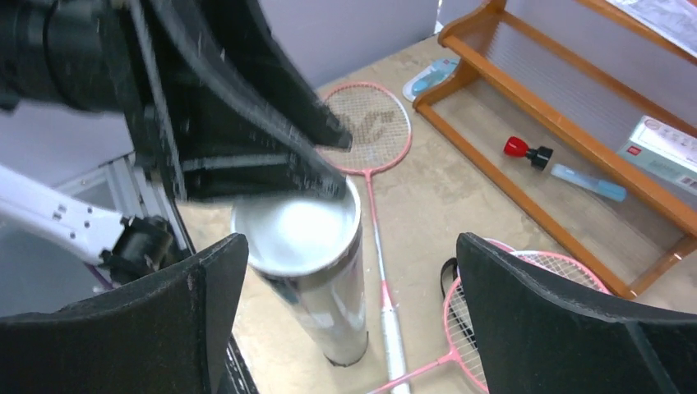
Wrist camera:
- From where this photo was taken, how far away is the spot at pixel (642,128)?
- 0.454 metres
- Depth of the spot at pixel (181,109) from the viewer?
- 0.150 metres
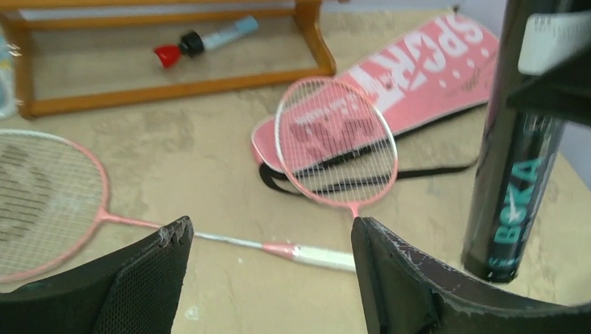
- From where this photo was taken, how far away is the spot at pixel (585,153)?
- 0.692 metres
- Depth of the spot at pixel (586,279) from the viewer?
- 0.567 metres
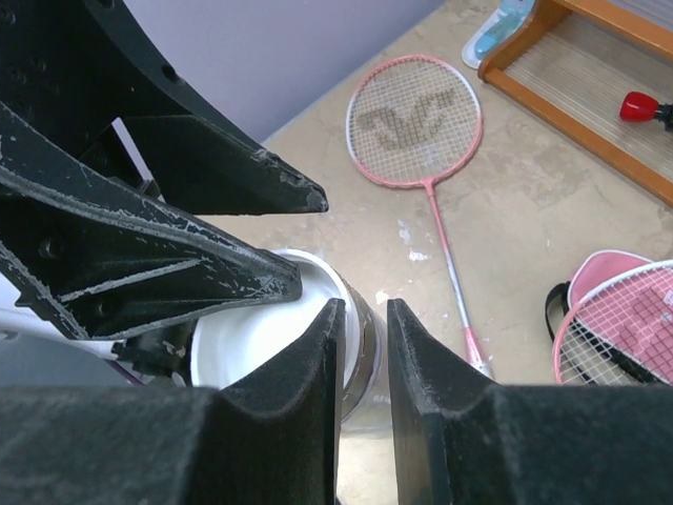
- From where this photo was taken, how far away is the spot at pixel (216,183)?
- 0.203 metres
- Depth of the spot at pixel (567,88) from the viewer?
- 0.607 metres
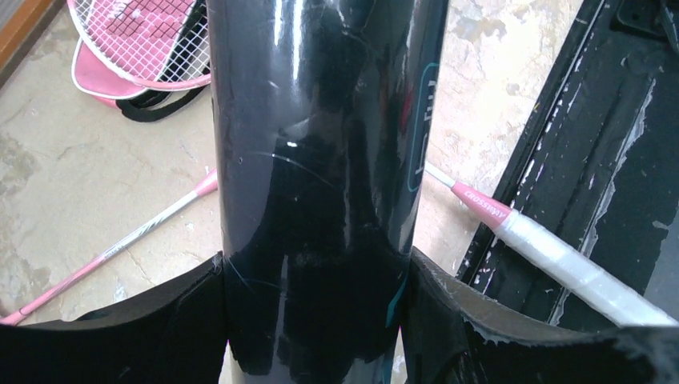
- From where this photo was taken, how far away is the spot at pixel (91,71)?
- 0.336 metres
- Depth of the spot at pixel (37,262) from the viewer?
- 0.320 metres
